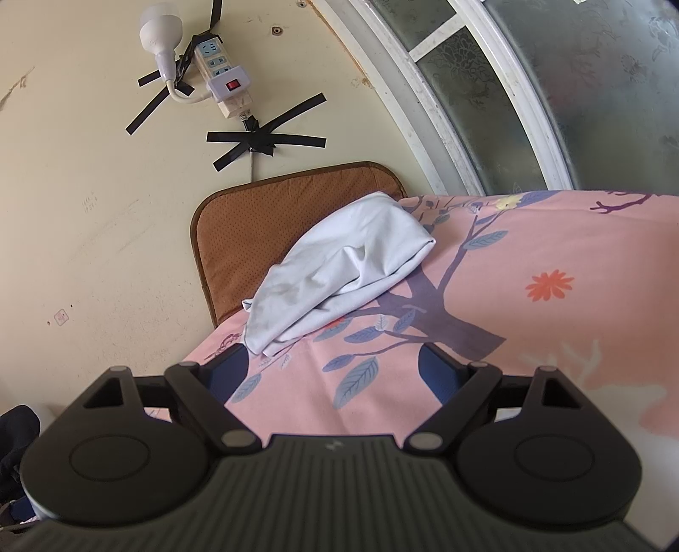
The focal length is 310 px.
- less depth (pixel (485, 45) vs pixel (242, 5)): pixel (485, 45)
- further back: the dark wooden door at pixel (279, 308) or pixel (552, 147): Dark wooden door not visible.
